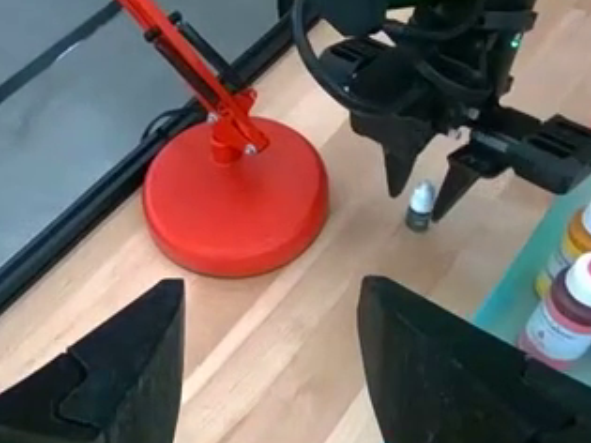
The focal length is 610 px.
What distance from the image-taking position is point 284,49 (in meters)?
0.61

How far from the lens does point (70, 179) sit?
1.63 m

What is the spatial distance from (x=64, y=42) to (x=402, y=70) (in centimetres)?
194.3

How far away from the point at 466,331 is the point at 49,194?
1.68 meters

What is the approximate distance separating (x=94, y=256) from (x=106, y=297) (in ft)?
0.13

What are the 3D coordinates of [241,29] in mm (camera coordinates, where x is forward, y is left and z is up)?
(2033, 188, 652)

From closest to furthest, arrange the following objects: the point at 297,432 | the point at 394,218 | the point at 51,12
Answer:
the point at 297,432, the point at 394,218, the point at 51,12

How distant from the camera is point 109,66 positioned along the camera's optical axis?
1931 mm

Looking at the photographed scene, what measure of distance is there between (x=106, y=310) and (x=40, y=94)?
64.56 inches

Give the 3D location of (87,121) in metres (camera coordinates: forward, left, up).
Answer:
(1.775, 0.635, 0.306)

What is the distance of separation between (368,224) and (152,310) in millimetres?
405

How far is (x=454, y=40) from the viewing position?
349 millimetres

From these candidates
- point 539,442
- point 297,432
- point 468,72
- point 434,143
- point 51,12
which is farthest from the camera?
point 51,12

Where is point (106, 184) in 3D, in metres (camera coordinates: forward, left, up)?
(0.488, 0.158, 0.030)

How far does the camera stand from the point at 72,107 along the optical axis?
181.2 centimetres

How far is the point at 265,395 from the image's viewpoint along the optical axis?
0.40m

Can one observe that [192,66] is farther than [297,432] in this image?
Yes

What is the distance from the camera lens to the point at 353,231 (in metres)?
0.48

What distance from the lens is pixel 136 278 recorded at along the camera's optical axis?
45.5 cm

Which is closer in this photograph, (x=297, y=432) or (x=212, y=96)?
(x=297, y=432)

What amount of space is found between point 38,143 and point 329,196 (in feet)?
4.83

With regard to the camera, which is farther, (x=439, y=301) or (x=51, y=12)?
(x=51, y=12)

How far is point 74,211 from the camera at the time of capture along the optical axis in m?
0.47
